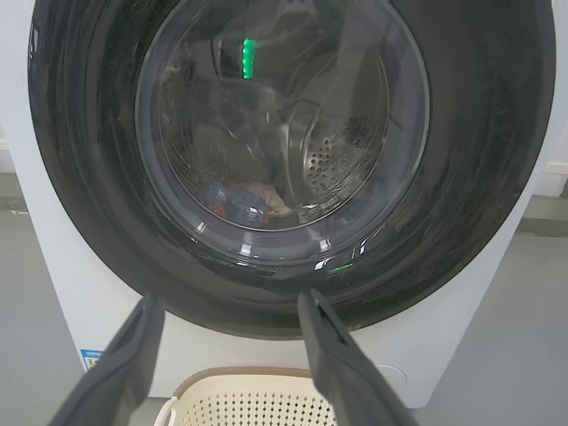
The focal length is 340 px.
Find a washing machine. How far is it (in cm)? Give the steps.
Location: (274, 147)
Opposite edges: (27, 203), (526, 203)
Apparent span = 526 - 27 = 499 px
Actual span ≈ 55.9 cm
Distance from the camera = focal length · actual span / apparent span = 340 · 55.9 / 499 = 38.1 cm
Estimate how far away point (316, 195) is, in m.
0.387
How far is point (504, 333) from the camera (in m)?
0.722
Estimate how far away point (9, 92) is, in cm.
32.2
